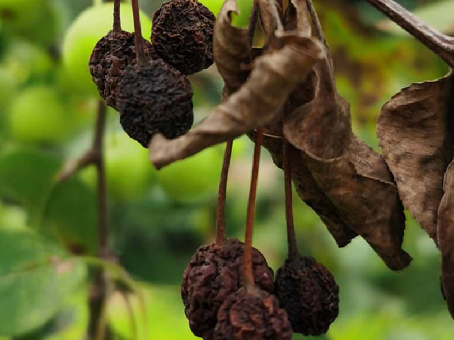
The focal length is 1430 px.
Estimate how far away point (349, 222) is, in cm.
18.9
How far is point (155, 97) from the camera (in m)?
0.18
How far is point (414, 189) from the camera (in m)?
0.19
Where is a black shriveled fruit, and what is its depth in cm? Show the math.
Pixel: (218, 282)
Opposite edges: (186, 319), (252, 247)
Size in the image = sqrt((252 - 186)^2 + (319 - 247)^2) = 98 px
Actual size ≈ 1.3 cm
Distance from the camera = focal length * actual size / size in the image = 1430 * 1.3 / 98 = 19.0 cm
